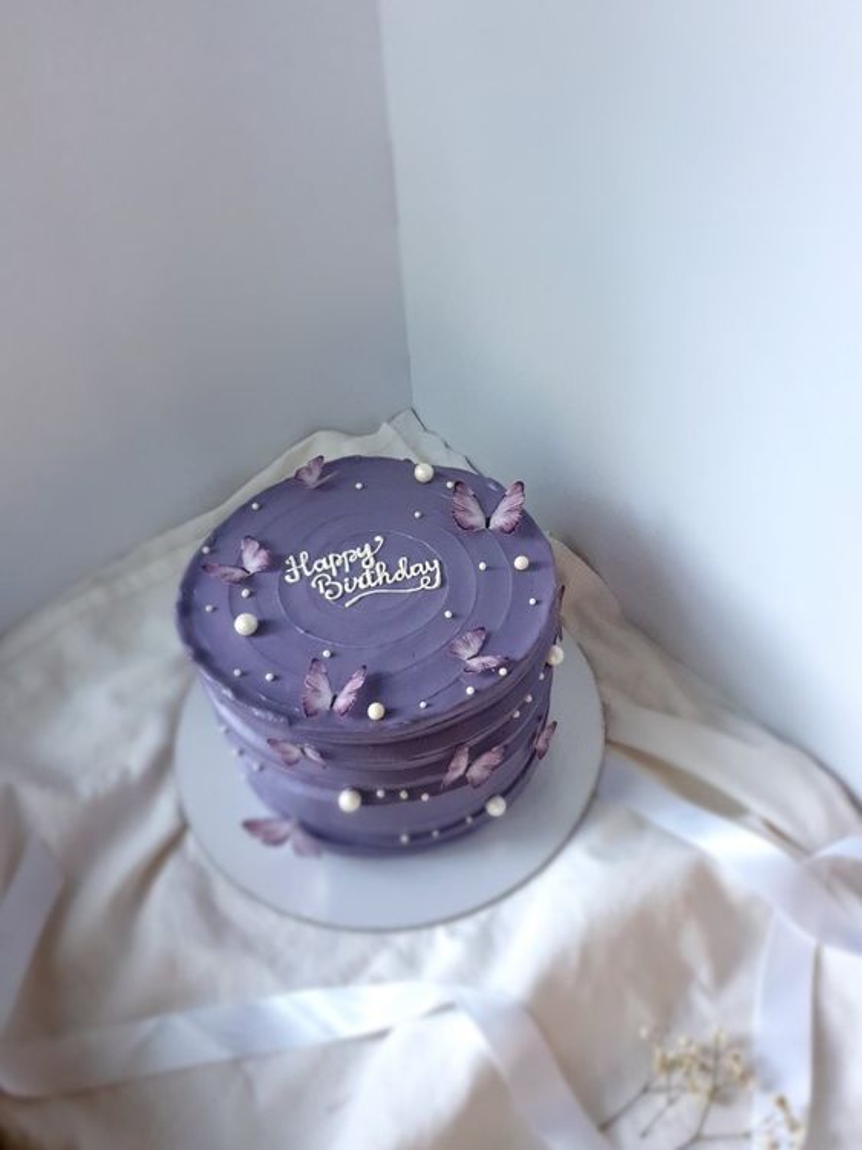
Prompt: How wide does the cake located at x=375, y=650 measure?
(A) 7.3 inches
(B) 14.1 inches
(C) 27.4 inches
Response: A

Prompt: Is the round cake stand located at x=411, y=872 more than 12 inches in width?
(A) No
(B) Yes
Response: A

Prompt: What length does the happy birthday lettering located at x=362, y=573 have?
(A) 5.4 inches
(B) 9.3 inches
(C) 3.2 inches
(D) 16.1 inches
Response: C

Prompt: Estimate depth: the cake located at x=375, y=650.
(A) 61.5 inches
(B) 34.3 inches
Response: B

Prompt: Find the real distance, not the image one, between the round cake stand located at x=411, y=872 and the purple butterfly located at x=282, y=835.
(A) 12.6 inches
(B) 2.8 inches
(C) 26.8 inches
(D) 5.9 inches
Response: B

